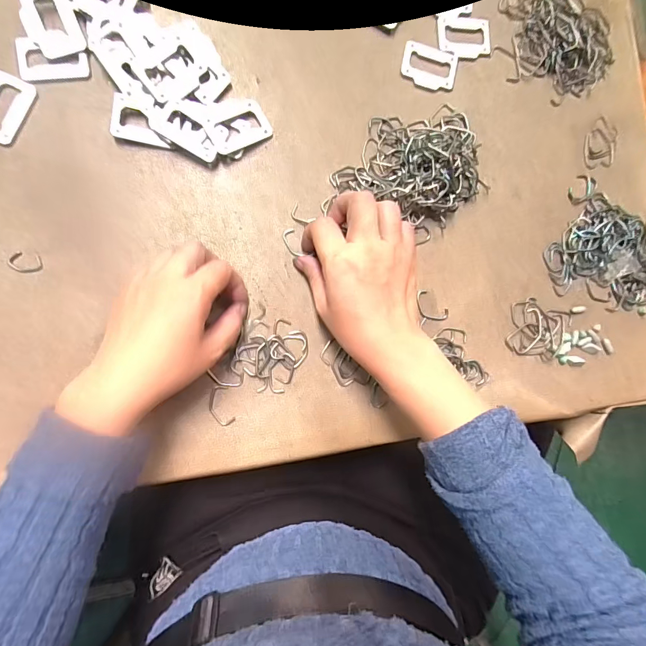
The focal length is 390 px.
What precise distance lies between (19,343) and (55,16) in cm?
26.0

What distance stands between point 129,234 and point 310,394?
195 mm

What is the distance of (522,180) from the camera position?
0.37m

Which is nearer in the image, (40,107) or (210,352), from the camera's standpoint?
(210,352)

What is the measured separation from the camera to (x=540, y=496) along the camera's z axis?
24.0cm

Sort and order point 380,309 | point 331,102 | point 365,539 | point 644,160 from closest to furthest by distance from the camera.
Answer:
point 380,309 < point 365,539 < point 331,102 < point 644,160

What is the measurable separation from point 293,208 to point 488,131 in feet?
0.65

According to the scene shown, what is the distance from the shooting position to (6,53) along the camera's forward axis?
314mm

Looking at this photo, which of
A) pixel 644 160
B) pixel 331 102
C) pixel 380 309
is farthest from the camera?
pixel 644 160

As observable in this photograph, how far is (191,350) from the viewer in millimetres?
261

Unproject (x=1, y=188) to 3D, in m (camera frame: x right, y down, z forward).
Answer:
(-0.250, -0.104, 0.307)

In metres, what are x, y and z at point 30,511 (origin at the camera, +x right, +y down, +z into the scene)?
(-0.160, 0.103, 0.214)

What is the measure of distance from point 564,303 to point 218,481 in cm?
35.6

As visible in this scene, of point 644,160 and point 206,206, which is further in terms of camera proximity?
point 644,160

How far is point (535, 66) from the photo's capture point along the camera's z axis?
0.37 meters

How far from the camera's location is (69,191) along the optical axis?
314mm

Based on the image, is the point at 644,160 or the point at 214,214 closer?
the point at 214,214

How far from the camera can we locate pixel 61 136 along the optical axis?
315 mm

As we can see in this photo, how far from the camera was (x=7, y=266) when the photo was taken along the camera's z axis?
300 mm

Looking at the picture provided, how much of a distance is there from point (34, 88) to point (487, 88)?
0.39 m

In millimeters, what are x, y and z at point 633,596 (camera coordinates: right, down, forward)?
(175, 155, 220)

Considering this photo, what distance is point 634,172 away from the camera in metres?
0.38

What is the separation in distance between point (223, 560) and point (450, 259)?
31.1cm
